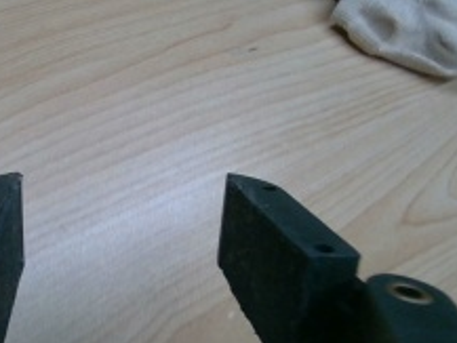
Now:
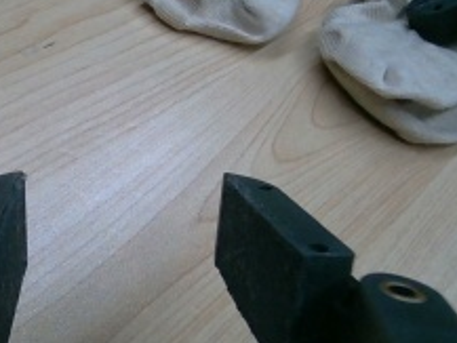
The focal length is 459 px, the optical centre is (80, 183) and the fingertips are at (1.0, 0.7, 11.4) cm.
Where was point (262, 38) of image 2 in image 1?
[455, 72]
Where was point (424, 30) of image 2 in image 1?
out of view
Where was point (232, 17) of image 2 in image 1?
[424, 50]
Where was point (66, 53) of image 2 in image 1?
[268, 59]
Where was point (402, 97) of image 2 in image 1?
out of view
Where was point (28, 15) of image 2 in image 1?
[231, 20]
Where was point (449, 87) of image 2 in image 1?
out of view
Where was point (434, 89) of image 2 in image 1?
out of view
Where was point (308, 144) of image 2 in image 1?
out of view
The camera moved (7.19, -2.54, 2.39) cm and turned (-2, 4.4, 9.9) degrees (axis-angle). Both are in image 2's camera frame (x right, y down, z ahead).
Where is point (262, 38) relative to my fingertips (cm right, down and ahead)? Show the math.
Match in image 1: (455, 72)
Lens distortion: small
Corrected for the turn = (455, 72) rotated by (2, -4.4, -9.9) degrees = (379, 4)
Parallax in x = 379 - 262 = 117 px
Pixels from centre = 379 - 80 = 299 px
Depth = (focal length * move right - pixels from centre * move ahead) / parallax = (459 * 7.19 - 299 * 2.39) / 117 = (3300.21 - 714.61) / 117 = 2585.6 / 117 = 22.1 cm
Right of the camera = (x - centre x) * depth / focal length = (262 - 80) * 22.1 / 459 = 8.8 cm
Down from the camera = (y - centre y) * depth / focal length = (38 - 183) * 22.1 / 459 = -7.0 cm
Offset = (right, down, depth) - fingertips = (8.8, -7.0, 22.1) - (1.0, 0.7, 11.4) = (7.8, -7.7, 10.7) cm
Would closing now pinch that exact spot? no
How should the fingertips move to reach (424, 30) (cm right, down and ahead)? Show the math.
Match in image 1: out of view, so can't triangulate
Estimated depth ≈ 21.1 cm
Right of the camera ≈ 16.0 cm
Down from the camera ≈ -7.1 cm
Offset = (right, down, depth) - fingertips = (16.0, -7.1, 21.1) - (1.0, 0.7, 11.4) = (15.0, -7.8, 9.7) cm
Would closing now pinch that exact spot? no
